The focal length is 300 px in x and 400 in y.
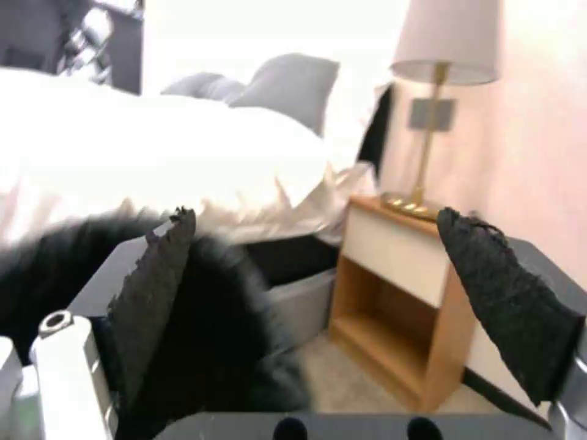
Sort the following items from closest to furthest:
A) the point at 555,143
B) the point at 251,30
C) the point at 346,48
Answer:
the point at 555,143
the point at 346,48
the point at 251,30

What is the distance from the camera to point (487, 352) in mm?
1012

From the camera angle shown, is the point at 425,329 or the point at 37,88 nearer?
the point at 37,88

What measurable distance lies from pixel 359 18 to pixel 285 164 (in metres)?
0.894

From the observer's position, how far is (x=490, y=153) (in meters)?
1.038

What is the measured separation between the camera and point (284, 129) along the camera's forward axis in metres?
0.909

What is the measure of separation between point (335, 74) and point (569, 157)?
80.6 centimetres

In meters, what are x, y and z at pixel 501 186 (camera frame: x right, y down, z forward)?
(0.706, -0.086, 1.009)

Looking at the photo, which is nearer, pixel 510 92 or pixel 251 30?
pixel 510 92

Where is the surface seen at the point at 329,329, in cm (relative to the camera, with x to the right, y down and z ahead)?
(13.6, 31.0, 112.8)

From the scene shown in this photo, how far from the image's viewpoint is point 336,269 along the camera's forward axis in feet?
3.899

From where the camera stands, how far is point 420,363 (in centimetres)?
99.5

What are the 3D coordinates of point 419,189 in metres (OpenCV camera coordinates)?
(0.425, -0.078, 1.012)

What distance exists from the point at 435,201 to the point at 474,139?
0.217 metres

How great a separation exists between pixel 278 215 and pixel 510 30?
2.956 feet

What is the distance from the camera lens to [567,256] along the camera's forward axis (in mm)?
876

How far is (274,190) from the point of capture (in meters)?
0.870

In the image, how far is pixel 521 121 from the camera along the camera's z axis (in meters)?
0.969

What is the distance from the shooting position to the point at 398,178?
130.4 centimetres

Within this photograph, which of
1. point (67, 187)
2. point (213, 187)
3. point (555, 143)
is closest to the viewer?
point (67, 187)

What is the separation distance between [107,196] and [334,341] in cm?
83.4

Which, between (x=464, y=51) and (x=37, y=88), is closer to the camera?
(x=37, y=88)

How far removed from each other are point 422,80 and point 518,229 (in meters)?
0.489
